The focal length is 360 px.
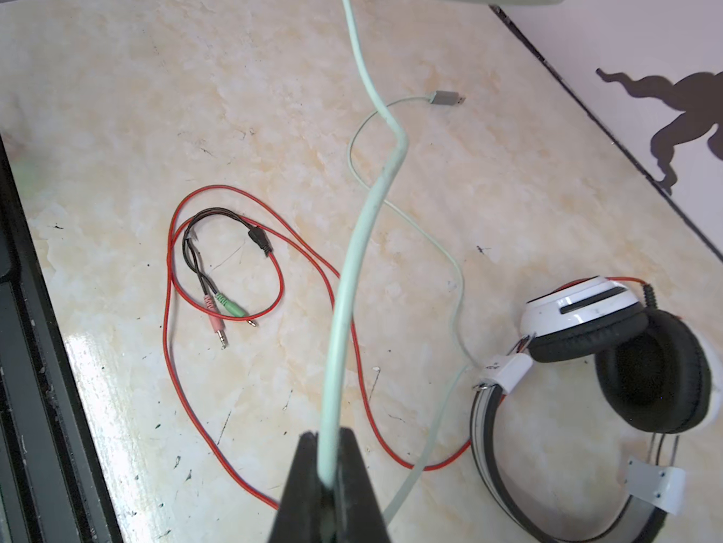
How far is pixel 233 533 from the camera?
0.291 metres

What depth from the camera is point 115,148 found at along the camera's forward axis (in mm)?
362

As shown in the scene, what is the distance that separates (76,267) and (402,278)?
12.61 inches

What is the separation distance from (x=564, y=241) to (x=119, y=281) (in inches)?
19.49

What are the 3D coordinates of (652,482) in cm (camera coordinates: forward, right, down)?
(34.6, 24.2, 16.4)

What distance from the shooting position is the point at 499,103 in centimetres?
52.1

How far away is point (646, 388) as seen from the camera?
0.363 meters

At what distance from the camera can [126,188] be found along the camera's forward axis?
0.352 metres

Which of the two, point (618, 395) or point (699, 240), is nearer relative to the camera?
point (618, 395)

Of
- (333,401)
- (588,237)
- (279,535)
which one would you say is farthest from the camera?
(588,237)

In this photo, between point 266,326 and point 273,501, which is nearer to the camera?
point 273,501

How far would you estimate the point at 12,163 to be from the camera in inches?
13.02

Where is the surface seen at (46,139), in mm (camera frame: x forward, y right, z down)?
(347, -338, -132)

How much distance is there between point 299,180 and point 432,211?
0.520ft

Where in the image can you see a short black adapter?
(259,237)

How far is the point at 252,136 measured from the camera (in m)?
0.408

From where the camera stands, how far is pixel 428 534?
1.069 feet

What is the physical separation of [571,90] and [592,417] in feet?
1.516
